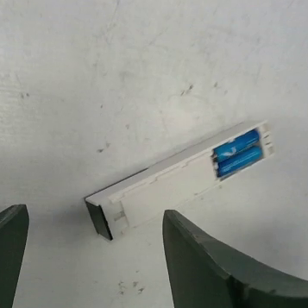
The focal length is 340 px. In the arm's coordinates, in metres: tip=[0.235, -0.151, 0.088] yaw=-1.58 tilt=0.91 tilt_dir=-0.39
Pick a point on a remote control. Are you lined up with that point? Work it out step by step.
Remote control: pixel (176, 181)
Spot straight below the gripper: (49, 197)
Error right in the picture ≈ 0.079 m
Error up in the picture ≈ 0.011 m
Picture right, in the arm's axes = (cos(yaw), sin(yaw)) = (cos(-1.58), sin(-1.58)) = (-0.009, -1.000)
Picture up, in the arm's axes = (-sin(yaw), cos(yaw)) = (1.000, -0.009)
Move = error right × picture right + error up × picture up = 0.079 × (-0.009, -1.000) + 0.011 × (1.000, -0.009) = (0.010, -0.079) m
New position = tip + move = (0.235, -0.151) + (0.010, -0.079) = (0.245, -0.230) m
Length of the move = √(0.010² + (-0.079)²) = 0.080 m
Lined up (within 0.02 m)? 0.080 ≥ 0.02, so no
